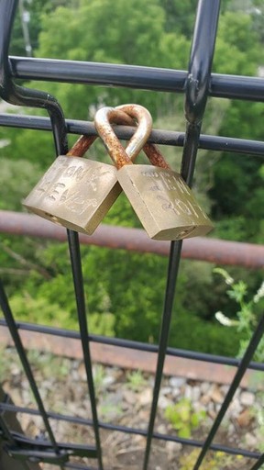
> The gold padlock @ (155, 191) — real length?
2.6 in.
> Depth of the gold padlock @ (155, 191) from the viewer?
12.7 in.
